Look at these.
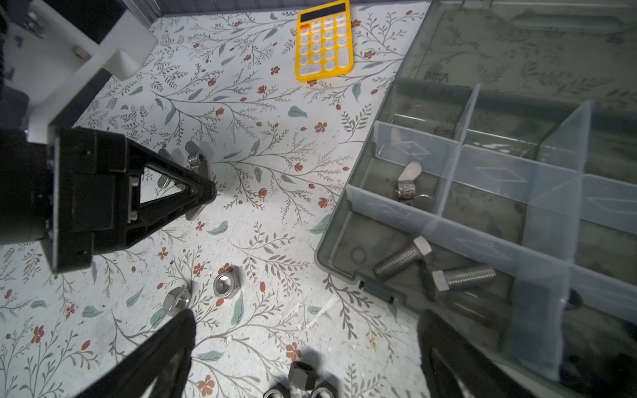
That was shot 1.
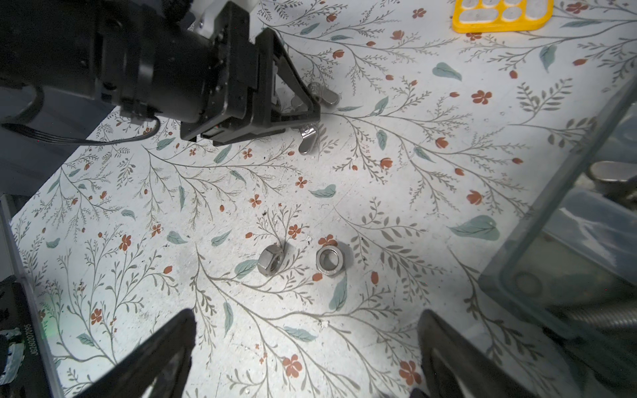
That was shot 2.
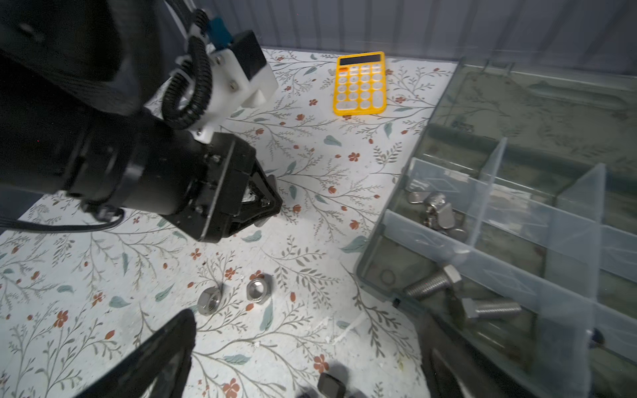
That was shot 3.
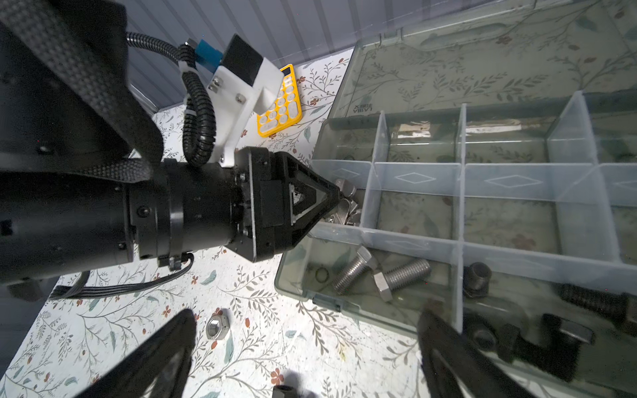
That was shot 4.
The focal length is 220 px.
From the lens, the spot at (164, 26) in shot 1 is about 518 mm away.
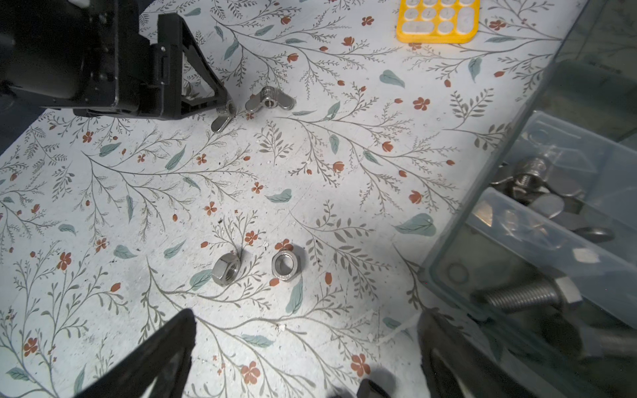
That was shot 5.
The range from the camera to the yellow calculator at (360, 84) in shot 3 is 384 mm.
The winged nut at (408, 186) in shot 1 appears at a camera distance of 213 mm.
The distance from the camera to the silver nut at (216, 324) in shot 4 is 272 mm.
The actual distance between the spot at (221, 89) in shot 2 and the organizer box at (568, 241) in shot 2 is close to 250 mm.
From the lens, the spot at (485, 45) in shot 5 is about 248 mm away.
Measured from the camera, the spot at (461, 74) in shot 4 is 287 mm away.
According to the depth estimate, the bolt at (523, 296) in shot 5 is 152 mm from the camera.
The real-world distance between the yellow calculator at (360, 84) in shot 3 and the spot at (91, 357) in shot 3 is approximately 499 mm.
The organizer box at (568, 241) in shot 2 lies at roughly 153 mm from the camera.
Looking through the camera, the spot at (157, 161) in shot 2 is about 318 mm away.
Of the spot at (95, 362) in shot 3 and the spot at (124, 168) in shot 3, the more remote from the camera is the spot at (95, 362) in shot 3.
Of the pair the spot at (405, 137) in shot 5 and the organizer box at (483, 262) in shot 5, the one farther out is the spot at (405, 137) in shot 5.
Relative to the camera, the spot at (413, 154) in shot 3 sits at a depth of 253 mm.
